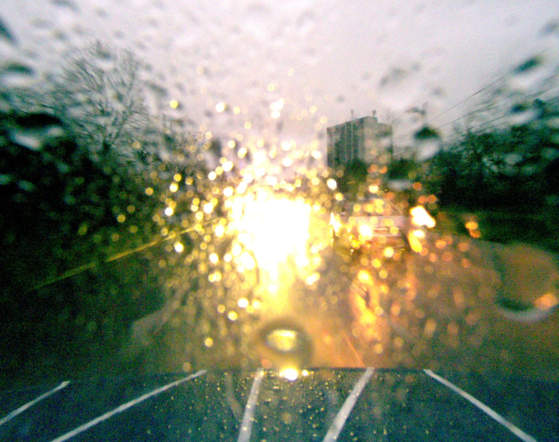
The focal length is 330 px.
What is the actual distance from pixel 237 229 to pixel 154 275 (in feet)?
38.5

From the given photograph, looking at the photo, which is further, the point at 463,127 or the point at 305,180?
the point at 305,180

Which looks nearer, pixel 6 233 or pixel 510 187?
pixel 6 233

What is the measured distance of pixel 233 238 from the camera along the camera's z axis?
1487 centimetres

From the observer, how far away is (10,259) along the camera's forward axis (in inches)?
335

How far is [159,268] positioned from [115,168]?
16.0 metres

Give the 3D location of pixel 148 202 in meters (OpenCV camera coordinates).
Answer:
(-9.46, -1.34, 22.79)

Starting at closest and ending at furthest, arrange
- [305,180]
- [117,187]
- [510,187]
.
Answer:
[117,187]
[510,187]
[305,180]

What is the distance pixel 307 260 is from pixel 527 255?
6.04m

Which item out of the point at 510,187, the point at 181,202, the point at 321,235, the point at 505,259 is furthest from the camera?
the point at 510,187

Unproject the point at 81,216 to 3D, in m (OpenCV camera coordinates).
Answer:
(-10.07, -0.20, 15.94)

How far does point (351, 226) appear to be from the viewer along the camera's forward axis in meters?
9.93

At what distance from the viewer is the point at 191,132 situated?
98.1 ft

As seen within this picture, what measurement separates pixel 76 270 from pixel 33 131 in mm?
10658

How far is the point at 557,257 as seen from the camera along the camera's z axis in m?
8.84

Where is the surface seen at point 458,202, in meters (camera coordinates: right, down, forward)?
(28.99, -3.06, 54.80)

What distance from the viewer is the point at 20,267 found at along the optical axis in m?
7.97

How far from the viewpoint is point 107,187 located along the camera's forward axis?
20.7 m

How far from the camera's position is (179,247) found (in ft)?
40.6

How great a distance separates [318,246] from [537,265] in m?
5.96

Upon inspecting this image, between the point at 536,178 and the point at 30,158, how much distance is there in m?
57.8

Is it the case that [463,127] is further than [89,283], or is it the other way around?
[463,127]

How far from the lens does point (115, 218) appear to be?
58.9ft
